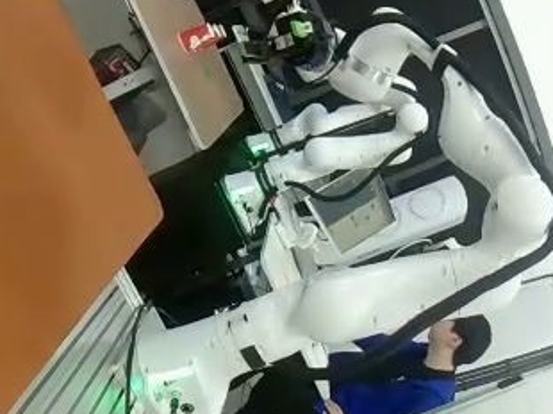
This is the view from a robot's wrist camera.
Of the spot at (518, 400) and the spot at (206, 200), the one nearer the lens is the spot at (206, 200).
Looking through the camera, the spot at (245, 211) is about 2.19 m away.
Between the spot at (141, 311) and the spot at (482, 2), the object deeper in the scene is the spot at (482, 2).
